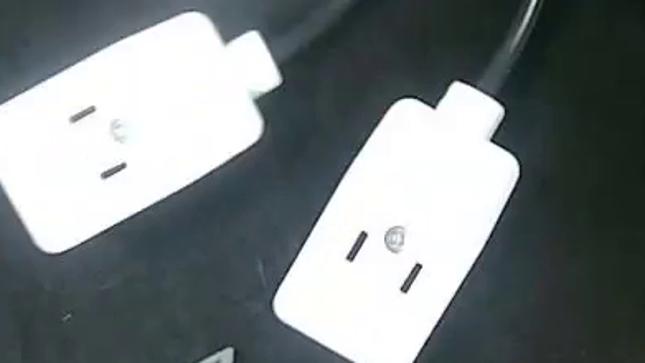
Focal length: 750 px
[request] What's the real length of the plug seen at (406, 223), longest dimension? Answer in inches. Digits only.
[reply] 2.2
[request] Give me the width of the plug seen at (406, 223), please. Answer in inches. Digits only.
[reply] 1.1
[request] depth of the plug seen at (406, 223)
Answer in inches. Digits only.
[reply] 5.5
